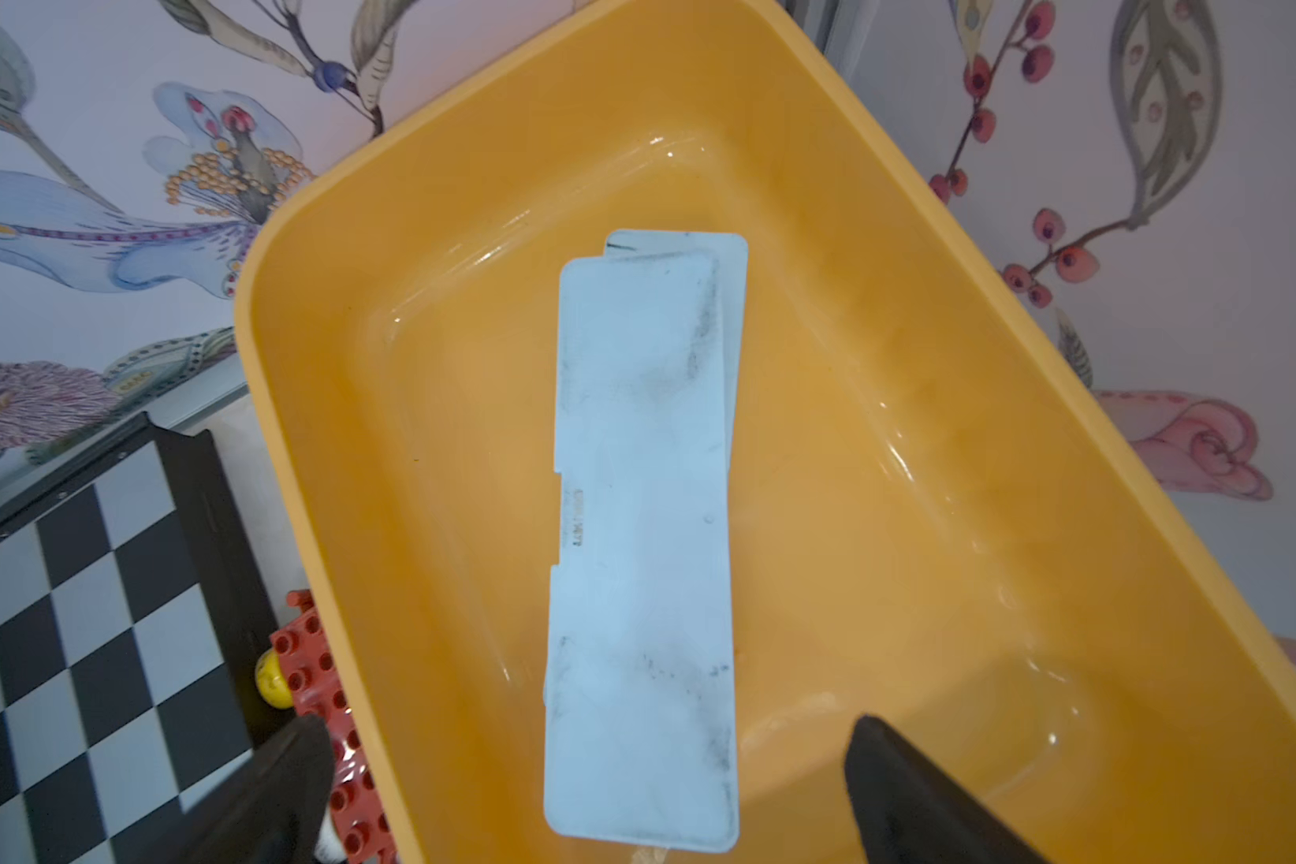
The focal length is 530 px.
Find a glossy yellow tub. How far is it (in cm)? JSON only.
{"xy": [978, 586], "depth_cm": 21.4}
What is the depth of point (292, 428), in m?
0.208
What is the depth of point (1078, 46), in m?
0.189
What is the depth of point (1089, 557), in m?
0.175
